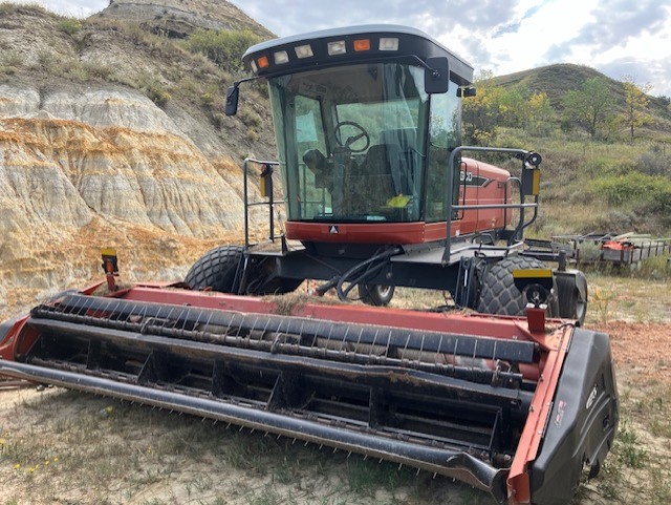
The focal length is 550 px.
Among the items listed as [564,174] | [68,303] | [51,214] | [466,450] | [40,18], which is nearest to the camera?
[466,450]

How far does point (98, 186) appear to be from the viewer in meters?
11.9

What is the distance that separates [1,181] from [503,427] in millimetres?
10527

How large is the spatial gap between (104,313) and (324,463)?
6.58 ft

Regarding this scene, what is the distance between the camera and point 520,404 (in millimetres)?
2633

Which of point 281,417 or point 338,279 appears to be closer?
point 281,417

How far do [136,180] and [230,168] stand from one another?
3.74 meters

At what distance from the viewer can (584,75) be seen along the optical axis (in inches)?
2894

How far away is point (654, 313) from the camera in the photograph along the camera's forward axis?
8188 millimetres

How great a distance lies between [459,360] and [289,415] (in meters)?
0.99

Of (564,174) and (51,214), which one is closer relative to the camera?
(51,214)

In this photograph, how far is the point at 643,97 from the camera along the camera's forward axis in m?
48.1

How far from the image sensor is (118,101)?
1387 cm

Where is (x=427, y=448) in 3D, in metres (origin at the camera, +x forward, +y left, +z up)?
(2.51, -0.42, -0.89)

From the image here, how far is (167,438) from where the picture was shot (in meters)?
3.62

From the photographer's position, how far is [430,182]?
472cm

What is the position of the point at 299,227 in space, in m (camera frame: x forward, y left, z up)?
(4.92, 0.32, 0.22)

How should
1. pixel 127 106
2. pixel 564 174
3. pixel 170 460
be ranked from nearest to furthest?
pixel 170 460 → pixel 127 106 → pixel 564 174

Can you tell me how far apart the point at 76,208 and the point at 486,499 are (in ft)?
34.0

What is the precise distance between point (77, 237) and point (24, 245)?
1114mm

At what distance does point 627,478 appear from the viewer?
317 cm

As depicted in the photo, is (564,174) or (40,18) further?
(564,174)

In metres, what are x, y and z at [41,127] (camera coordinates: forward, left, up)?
(11.85, 6.31, 2.68)
